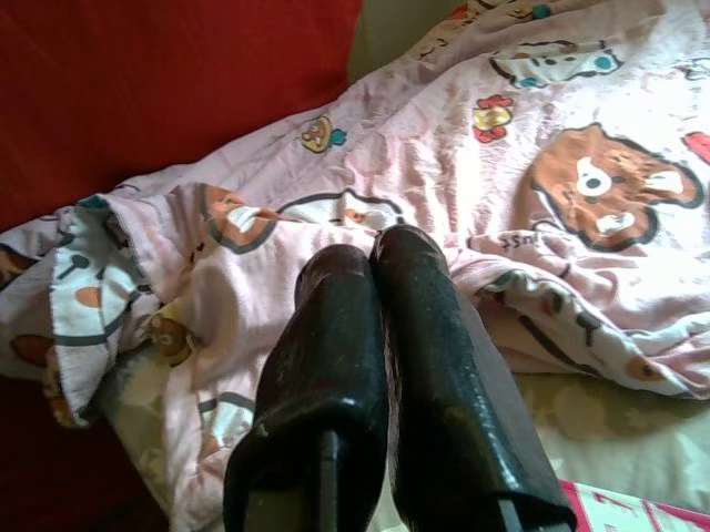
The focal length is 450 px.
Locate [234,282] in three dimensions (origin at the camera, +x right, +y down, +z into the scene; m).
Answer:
(-0.110, 0.021, 0.418)

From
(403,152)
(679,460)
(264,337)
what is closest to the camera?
(679,460)

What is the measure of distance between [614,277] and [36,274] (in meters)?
0.640

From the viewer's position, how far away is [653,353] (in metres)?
0.356

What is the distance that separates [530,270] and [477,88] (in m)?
0.491

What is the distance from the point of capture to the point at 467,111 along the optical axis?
2.281 feet

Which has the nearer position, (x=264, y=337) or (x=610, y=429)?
(x=610, y=429)

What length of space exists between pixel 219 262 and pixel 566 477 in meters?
0.345

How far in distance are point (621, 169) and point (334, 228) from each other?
0.368 m

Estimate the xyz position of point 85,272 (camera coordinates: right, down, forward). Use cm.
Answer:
(-28.7, 1.4, 48.0)

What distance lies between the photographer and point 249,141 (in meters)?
0.685

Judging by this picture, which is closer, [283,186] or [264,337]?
[264,337]

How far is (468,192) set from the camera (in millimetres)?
562

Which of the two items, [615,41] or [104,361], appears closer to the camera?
[104,361]

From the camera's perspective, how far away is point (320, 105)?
2.599ft

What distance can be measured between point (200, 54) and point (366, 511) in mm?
609

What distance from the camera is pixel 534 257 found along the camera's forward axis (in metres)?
0.427

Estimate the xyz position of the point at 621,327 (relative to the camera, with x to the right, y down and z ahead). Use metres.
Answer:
(0.233, 0.059, 0.377)

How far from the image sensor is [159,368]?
0.471 m

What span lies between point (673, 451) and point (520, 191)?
1.034 feet

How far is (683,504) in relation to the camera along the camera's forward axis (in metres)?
0.313

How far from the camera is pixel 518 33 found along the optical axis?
2.752 ft

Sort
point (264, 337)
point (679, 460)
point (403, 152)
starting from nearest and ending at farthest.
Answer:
point (679, 460)
point (264, 337)
point (403, 152)
